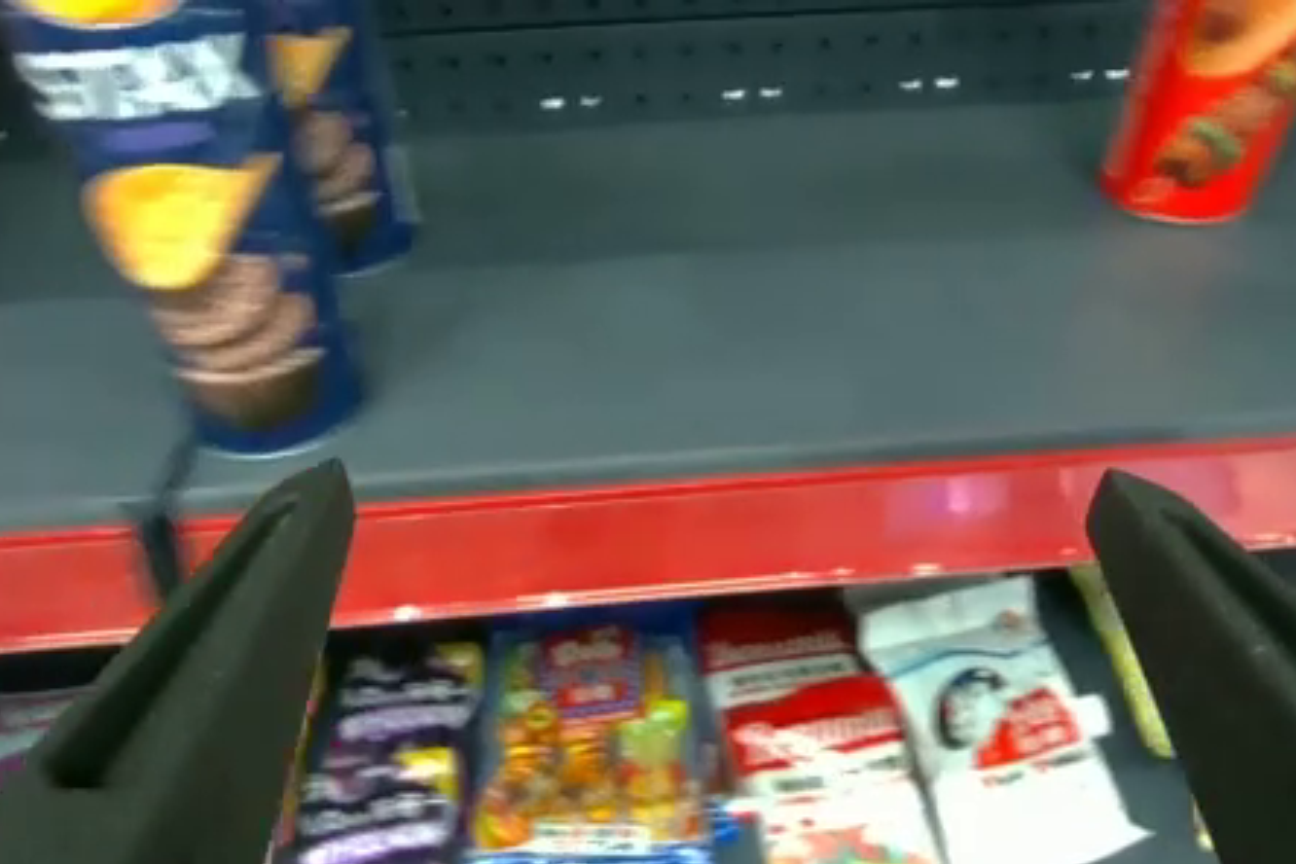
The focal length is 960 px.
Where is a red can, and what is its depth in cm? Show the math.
Pixel: (1236, 54)
Edge pixels: (1132, 73), (1288, 122)
Span in the image = sqrt((1288 - 1132)^2 + (122 - 73)^2) = 164 px
True span: about 6.8 cm
Distance from the camera = focal length * true span / span in the image = 960 * 6.8 / 164 = 39.8 cm
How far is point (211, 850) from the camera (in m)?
0.08
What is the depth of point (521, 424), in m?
0.34
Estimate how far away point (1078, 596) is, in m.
0.81
